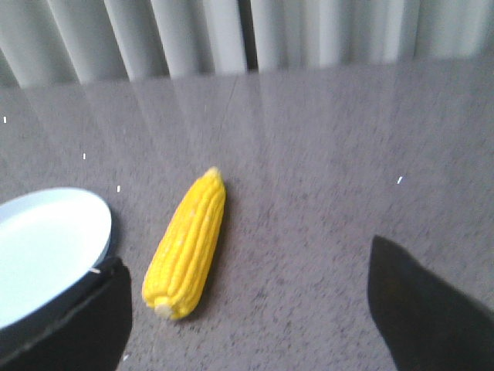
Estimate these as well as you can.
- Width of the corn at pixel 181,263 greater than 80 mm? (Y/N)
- N
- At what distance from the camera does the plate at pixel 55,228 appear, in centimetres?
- 43.5 cm
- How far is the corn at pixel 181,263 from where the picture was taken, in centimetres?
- 31.4 cm
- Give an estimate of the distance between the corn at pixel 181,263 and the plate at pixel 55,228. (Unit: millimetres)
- 203 mm
